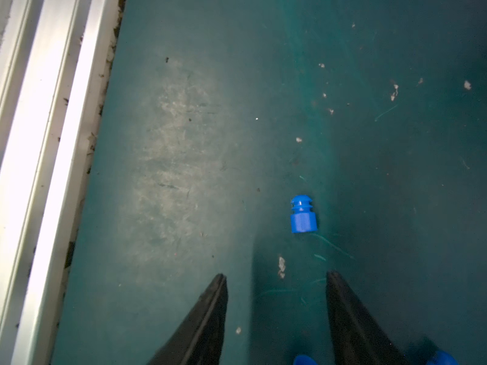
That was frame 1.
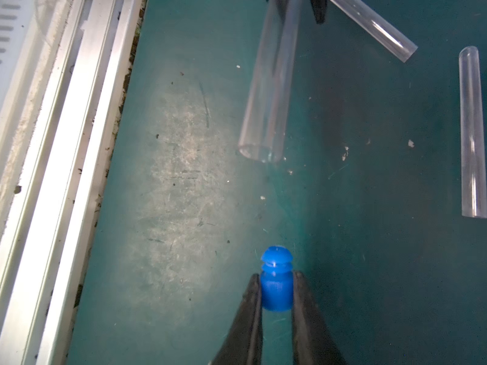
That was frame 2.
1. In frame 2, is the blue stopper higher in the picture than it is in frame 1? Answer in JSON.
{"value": "no"}
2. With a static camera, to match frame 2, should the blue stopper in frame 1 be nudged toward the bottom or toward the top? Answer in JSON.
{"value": "toward the bottom"}
